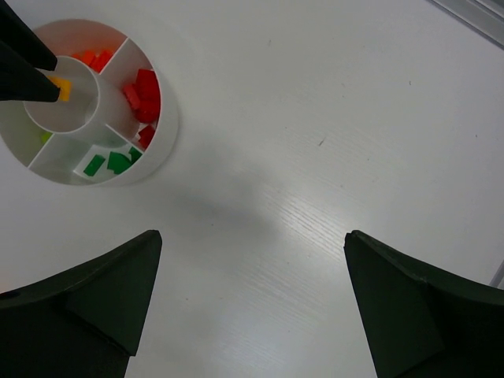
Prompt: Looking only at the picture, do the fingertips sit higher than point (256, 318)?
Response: Yes.

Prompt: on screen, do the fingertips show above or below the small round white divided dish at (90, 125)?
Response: Below.

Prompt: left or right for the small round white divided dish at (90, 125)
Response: Left.

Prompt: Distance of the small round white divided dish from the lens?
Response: 0.249 m.

